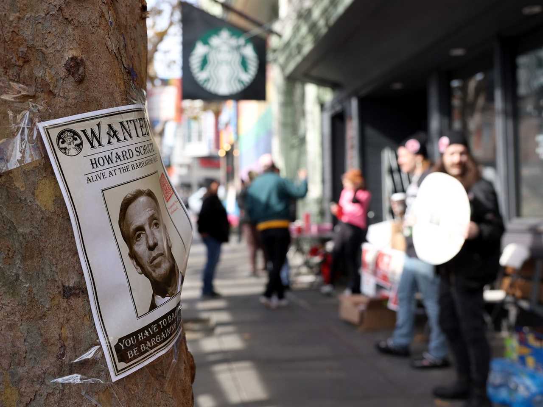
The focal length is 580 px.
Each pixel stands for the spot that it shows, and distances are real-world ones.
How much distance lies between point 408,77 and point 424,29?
1.95 metres

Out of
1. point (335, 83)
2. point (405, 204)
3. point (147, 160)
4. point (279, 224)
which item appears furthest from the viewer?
point (335, 83)

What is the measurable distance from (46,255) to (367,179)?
10.6m

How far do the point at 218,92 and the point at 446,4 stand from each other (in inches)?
132

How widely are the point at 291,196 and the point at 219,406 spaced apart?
4.16 m

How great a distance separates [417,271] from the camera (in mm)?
5227

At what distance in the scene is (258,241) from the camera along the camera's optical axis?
10945 millimetres

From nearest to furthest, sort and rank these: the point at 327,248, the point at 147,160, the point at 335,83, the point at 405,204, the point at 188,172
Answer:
the point at 147,160
the point at 405,204
the point at 327,248
the point at 335,83
the point at 188,172

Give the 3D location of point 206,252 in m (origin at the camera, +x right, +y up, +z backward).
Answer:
(-1.00, -0.76, -9.05)

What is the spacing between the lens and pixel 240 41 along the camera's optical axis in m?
8.60

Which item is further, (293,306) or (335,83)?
(335,83)

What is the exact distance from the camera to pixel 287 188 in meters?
7.96

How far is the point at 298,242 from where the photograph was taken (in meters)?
11.0

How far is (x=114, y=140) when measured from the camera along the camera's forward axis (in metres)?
1.30

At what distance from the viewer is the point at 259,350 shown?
5754mm

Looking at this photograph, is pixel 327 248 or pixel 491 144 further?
pixel 327 248

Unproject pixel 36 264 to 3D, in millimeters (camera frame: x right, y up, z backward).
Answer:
(-488, -126, -1211)

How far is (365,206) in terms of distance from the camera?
27.3 feet

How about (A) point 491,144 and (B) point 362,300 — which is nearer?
(B) point 362,300

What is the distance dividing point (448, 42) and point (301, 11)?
3.54 meters

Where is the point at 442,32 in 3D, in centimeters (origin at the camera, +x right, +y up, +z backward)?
(228, 228, -777)

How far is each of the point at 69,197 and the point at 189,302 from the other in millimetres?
7527

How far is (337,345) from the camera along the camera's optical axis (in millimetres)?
5965
